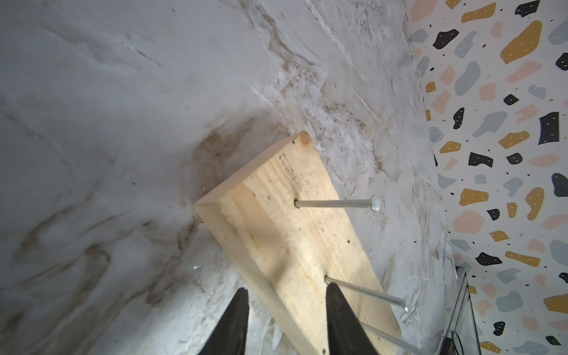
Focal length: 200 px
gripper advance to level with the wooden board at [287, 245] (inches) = 0.9
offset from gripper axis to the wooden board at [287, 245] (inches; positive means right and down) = [0.1, -0.4]
